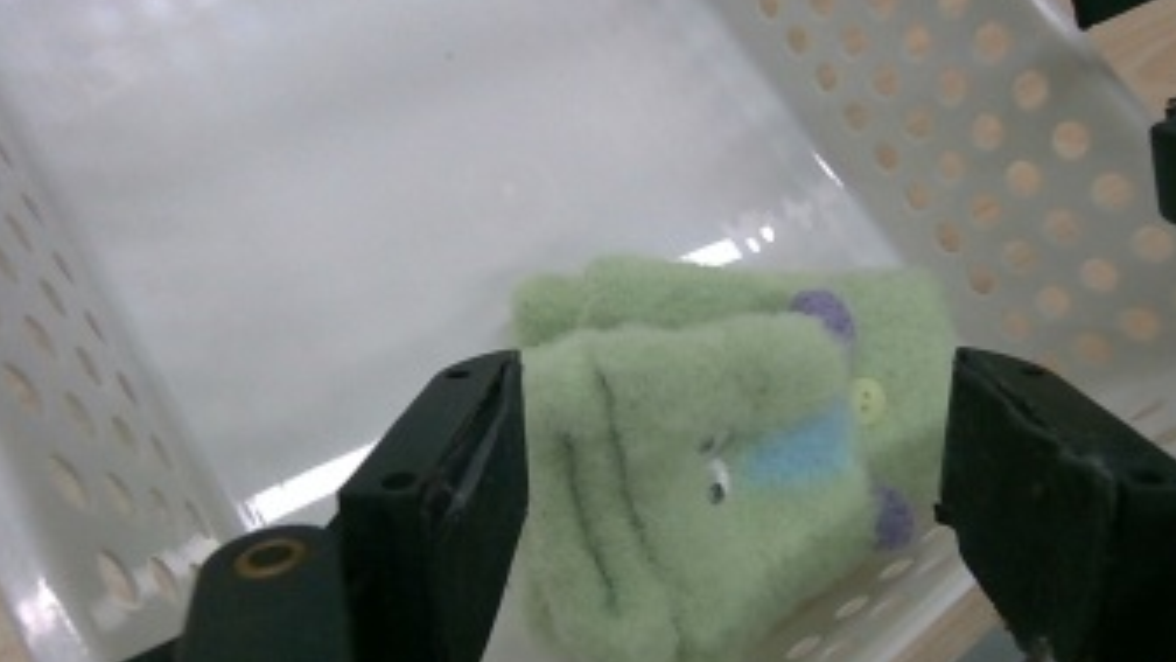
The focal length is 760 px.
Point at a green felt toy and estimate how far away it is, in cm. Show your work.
Location: (736, 390)
Endpoints: (735, 271), (735, 656)
Apparent size = 656 - 271 = 385 px
True size ~ 8.0 cm
Distance from the camera = focal length * true size / apparent size = 760 * 8.0 / 385 = 15.8 cm
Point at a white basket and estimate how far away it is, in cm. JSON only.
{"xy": [295, 127], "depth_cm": 20.1}
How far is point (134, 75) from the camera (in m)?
0.20
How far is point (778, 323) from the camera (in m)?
0.15
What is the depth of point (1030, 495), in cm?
7.9
